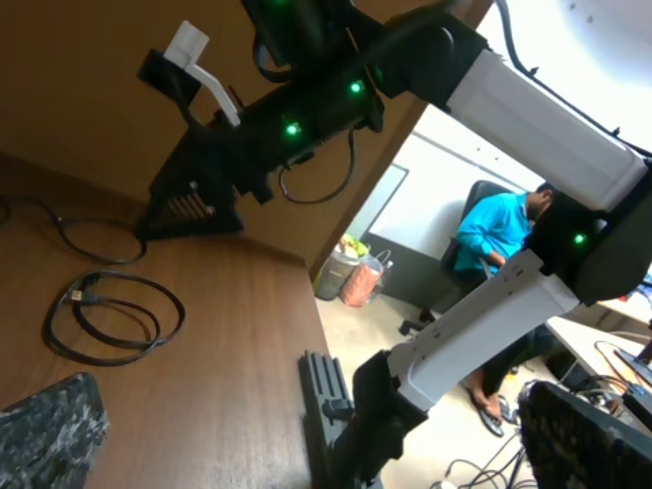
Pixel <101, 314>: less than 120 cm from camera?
yes
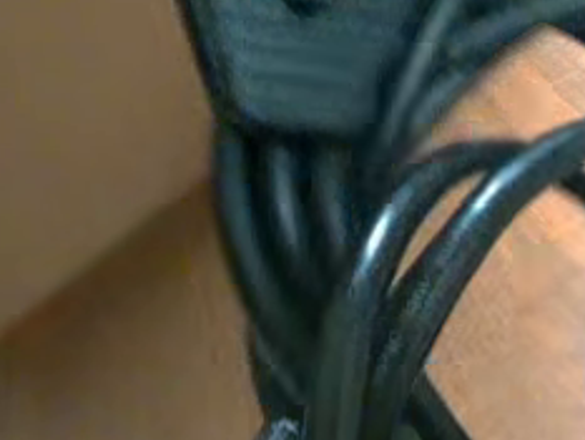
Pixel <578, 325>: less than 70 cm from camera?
yes
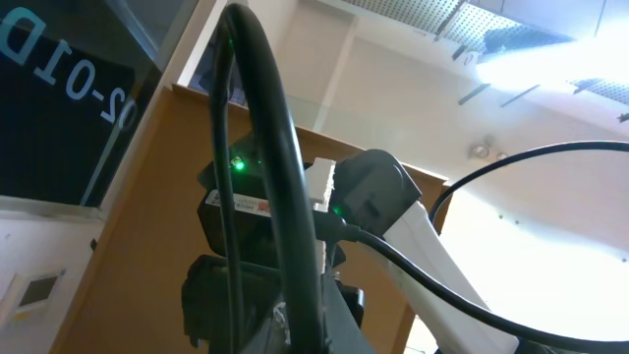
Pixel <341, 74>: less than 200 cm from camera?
no
